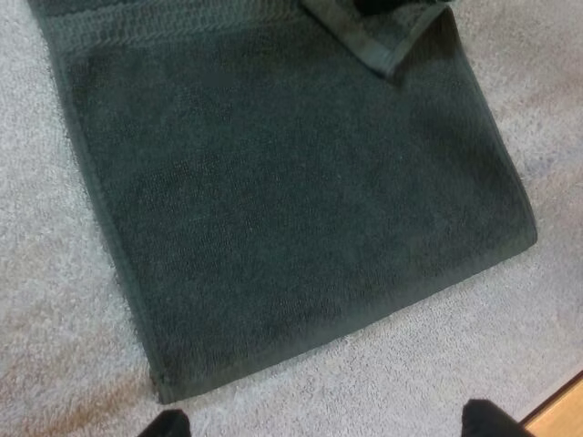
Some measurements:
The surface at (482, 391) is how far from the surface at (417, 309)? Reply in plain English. It comes to 76 mm.
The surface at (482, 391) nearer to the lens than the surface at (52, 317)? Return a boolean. false
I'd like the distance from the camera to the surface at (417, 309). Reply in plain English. It's about 397 mm away.
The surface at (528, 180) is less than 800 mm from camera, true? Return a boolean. true
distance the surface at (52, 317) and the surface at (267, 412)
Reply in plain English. Estimated: 139 mm.
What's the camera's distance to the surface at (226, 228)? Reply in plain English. Estimated at 355 mm.
